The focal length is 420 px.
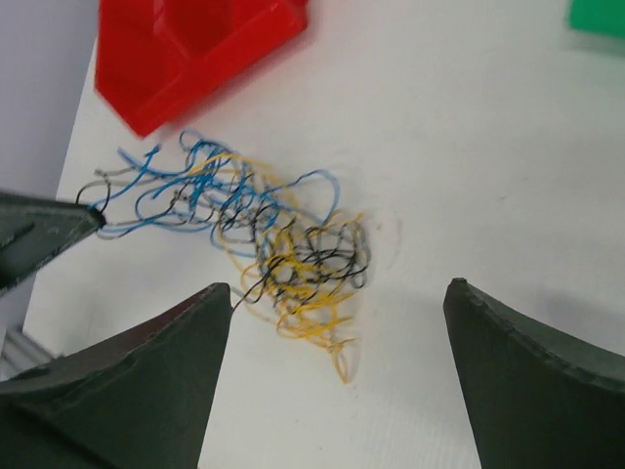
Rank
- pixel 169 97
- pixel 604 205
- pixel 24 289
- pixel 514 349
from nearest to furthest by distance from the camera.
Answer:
1. pixel 514 349
2. pixel 604 205
3. pixel 169 97
4. pixel 24 289

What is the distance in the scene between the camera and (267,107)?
1.314ft

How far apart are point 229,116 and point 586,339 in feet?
1.195

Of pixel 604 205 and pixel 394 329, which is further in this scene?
pixel 394 329

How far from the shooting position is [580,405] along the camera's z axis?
0.063 meters

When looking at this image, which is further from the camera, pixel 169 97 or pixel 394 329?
pixel 169 97

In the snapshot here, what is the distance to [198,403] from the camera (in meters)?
0.115

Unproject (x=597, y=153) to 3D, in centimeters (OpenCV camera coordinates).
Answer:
(15.5, -4.4, 21.8)

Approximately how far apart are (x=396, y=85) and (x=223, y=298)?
0.771ft

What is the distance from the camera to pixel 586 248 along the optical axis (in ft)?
0.699

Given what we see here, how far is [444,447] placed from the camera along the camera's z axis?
0.241 meters

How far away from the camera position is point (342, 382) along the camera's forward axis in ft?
0.965

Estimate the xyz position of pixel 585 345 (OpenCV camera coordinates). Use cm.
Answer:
(5.7, 2.3, 8.3)

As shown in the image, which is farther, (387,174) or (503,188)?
(387,174)

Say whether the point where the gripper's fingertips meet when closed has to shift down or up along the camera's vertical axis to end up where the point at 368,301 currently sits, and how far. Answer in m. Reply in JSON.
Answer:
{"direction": "down", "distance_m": 0.028}

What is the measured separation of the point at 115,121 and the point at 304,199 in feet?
1.264

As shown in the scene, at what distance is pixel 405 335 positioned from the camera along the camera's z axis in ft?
0.884

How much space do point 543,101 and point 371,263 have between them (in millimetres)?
149

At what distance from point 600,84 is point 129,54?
18.72 inches

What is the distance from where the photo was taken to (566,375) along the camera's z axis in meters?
0.067

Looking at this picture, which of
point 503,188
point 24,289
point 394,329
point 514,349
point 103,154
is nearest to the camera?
point 514,349

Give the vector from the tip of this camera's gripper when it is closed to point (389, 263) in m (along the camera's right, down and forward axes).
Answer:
(0.044, 0.001, 0.139)

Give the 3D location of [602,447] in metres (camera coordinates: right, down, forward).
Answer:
(0.042, 0.031, 0.058)

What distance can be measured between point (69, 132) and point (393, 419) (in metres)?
0.734

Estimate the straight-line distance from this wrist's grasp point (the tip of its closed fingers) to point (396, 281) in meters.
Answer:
0.141

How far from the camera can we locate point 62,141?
742 mm

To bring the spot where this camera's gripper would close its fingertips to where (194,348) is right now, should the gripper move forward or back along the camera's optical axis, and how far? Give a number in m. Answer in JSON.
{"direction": "back", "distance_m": 0.036}
